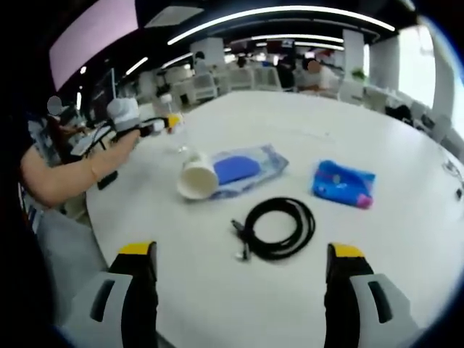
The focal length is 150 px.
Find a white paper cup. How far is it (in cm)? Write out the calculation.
Position in the image: (199, 181)
Edges: (181, 171), (218, 183)
Size in pixels = √((218 - 181)² + (183 - 171)²) = 39 px
Physical size ≈ 6.6 cm
Distance = focal length · physical size / size in pixels = 150 · 6.6 / 39 = 25.4 cm
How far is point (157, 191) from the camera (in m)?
0.322
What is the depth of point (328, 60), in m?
3.358
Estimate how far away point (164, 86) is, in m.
4.531
